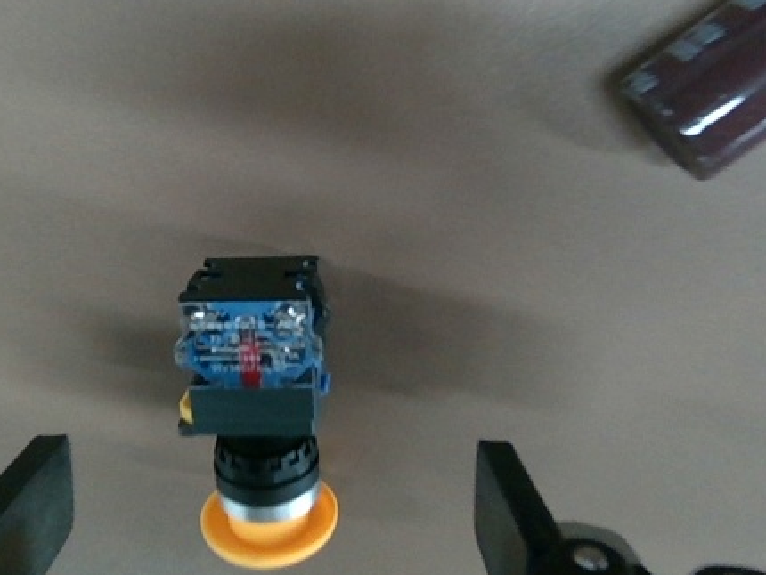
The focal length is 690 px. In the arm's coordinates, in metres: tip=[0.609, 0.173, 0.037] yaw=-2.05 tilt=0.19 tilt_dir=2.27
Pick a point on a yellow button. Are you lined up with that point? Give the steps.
Yellow button: pixel (253, 401)
Going straight down, the gripper lands at: (286, 423)
Error right in the picture ≈ -0.008 m
Error up in the picture ≈ 0.007 m
Picture right, in the arm's axes = (cos(yaw), sin(yaw)) = (cos(-2.05), sin(-2.05)) = (-0.461, -0.887)
Picture up, in the arm's axes = (-sin(yaw), cos(yaw)) = (0.887, -0.461)
Move = error right * picture right + error up * picture up = -0.008 * (-0.461, -0.887) + 0.007 * (0.887, -0.461) = (0.010, 0.004) m
Goal = tip + move = (0.609, 0.173) + (0.010, 0.004) = (0.619, 0.177) m
Distance to move = sqrt(0.010^2 + 0.004^2) = 0.011 m
Lined up (within 0.02 m)? 0.011 < 0.02, so yes
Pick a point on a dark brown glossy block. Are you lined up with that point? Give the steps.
Dark brown glossy block: pixel (763, 50)
Going straight down, the gripper lands at: (286, 423)
Error right in the picture ≈ 0.105 m
Error up in the picture ≈ 0.094 m
Picture right, in the arm's axes = (cos(yaw), sin(yaw)) = (cos(-2.05), sin(-2.05)) = (-0.461, -0.887)
Picture up, in the arm's axes = (-sin(yaw), cos(yaw)) = (0.887, -0.461)
Move = error right * picture right + error up * picture up = 0.105 * (-0.461, -0.887) + 0.094 * (0.887, -0.461) = (0.035, -0.136) m
Goal = tip + move = (0.609, 0.173) + (0.035, -0.136) = (0.644, 0.037) m
Distance to move = sqrt(0.035^2 + (-0.136)^2) = 0.140 m
Lined up (within 0.02 m)? 0.140 >= 0.02, so no
